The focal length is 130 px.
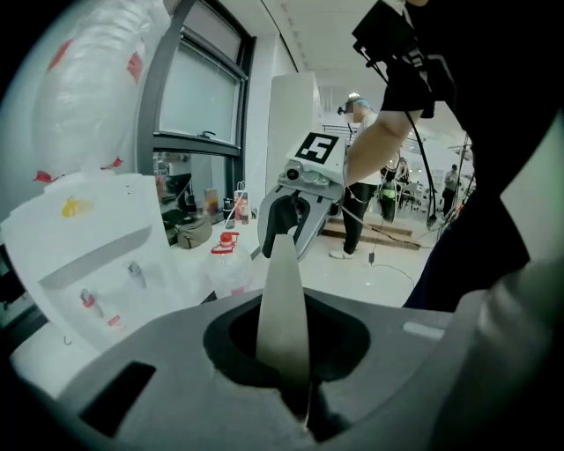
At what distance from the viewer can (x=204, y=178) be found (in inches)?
47.34

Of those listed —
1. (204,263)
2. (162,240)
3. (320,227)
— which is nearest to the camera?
(320,227)

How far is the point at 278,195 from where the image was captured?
20.1 centimetres

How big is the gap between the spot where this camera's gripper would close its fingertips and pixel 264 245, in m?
0.069

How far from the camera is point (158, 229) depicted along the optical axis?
22.4cm

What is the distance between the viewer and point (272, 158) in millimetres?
1209

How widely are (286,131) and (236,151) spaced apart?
526 millimetres

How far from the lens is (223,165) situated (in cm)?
131.8

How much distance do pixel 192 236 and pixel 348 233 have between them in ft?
4.481

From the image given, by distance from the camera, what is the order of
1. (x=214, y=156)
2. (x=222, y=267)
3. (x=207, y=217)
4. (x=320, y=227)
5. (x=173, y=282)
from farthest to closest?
(x=214, y=156) > (x=207, y=217) > (x=222, y=267) > (x=173, y=282) > (x=320, y=227)

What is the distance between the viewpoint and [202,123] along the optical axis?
799 mm

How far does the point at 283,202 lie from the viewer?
0.204m

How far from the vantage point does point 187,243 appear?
2.329 feet

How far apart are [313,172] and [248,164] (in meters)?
1.300

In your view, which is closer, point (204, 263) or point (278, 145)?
point (204, 263)

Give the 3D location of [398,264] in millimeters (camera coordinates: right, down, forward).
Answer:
(1365, 497, 1230)

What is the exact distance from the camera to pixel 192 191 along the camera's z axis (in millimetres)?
1116

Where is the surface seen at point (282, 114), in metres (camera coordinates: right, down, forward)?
(0.001, -1.010, 1.036)

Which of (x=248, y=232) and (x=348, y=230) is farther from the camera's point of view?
(x=348, y=230)

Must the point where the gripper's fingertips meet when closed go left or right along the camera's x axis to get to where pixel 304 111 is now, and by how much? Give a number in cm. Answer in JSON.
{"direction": "right", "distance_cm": 18.8}

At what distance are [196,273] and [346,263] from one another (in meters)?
1.349

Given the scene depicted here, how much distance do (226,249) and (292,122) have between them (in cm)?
117.7

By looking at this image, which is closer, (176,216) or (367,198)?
(176,216)

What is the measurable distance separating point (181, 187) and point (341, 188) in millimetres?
1265

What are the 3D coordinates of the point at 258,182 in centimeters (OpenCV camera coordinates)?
(-24.0, -40.5, 131.0)

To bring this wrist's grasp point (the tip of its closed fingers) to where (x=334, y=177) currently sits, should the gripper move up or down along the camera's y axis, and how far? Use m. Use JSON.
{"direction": "up", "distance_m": 0.115}

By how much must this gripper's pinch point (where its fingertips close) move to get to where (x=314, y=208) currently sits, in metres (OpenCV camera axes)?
(0.035, -0.072, 0.065)
